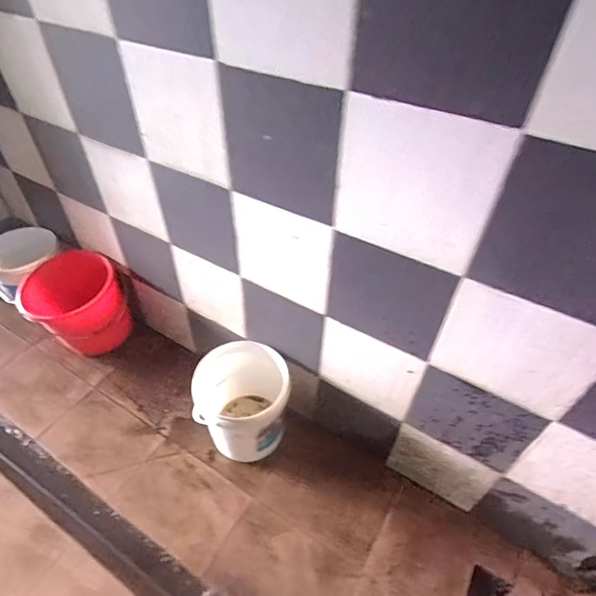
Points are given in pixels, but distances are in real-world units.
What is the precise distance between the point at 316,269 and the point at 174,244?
553 millimetres

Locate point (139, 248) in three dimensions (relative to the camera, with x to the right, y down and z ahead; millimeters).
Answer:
(-567, -179, 1466)

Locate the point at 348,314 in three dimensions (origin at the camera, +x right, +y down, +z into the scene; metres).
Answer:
(0.138, 0.044, 1.107)

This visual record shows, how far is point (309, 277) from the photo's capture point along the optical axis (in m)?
1.107

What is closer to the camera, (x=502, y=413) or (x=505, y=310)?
(x=505, y=310)

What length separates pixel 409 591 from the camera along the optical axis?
1.235 meters

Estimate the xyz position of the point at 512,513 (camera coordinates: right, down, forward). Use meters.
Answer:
(0.635, 0.640, 1.211)

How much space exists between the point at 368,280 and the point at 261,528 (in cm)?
91.3

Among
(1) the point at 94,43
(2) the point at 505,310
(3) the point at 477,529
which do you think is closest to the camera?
(2) the point at 505,310

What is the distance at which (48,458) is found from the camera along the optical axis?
1492 mm

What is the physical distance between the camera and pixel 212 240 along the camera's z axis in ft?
4.048

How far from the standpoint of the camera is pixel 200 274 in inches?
54.17

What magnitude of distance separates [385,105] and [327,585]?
1.332 m

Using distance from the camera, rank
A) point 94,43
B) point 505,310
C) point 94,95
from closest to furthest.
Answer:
point 505,310
point 94,43
point 94,95

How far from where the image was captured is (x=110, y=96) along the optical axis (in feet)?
3.509

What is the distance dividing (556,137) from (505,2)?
0.971 feet

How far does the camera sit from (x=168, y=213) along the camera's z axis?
1270mm

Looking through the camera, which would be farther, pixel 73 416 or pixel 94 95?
pixel 73 416

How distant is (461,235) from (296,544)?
1.100m

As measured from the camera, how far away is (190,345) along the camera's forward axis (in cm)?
177.6

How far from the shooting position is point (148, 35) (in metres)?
0.879

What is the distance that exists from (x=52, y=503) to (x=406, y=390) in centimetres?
120.6

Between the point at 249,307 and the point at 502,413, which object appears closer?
the point at 502,413
